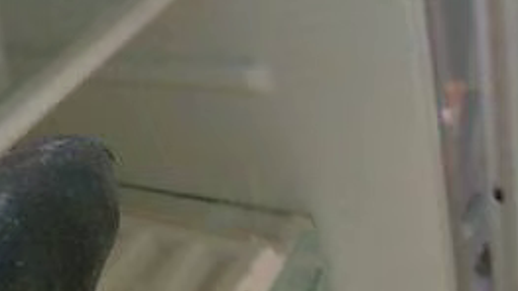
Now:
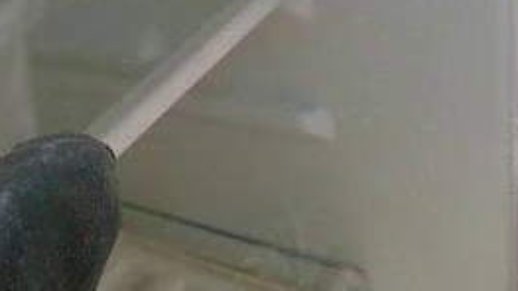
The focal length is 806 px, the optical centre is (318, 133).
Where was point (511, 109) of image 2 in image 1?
[418, 45]
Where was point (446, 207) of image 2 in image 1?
[375, 144]
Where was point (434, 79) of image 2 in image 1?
[351, 25]
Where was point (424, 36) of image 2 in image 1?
out of view
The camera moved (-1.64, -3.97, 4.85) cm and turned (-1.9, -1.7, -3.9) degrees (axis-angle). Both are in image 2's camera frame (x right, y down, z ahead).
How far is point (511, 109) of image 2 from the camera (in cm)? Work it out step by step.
In image 1: (418, 45)
Lens distortion: small
Corrected for the turn = (418, 45) rotated by (1.9, 1.7, 3.9) degrees = (450, 25)
Parallax in y = 25 - 109 = -84 px
Pixels from centre = 25 - 133 = -108 px
Depth = (focal length * move down - pixels from centre * move ahead) / parallax = (806 * (-3.97) - (-108) * 4.85) / (-84) = (-3199.82 - (-523.8)) / (-84) = -2676.02 / (-84) = 31.9 cm
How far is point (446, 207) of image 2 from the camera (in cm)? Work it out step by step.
In image 1: (375, 144)
Lens distortion: small
Corrected for the turn = (375, 144) rotated by (1.9, 1.7, 3.9) degrees = (399, 122)
Parallax in y = 122 - 207 = -85 px
Pixels from centre = 122 - 133 = -11 px
Depth = (focal length * move down - pixels from centre * move ahead) / parallax = (806 * (-3.97) - (-11) * 4.85) / (-85) = (-3199.82 - (-53.35)) / (-85) = -3146.47 / (-85) = 37.0 cm
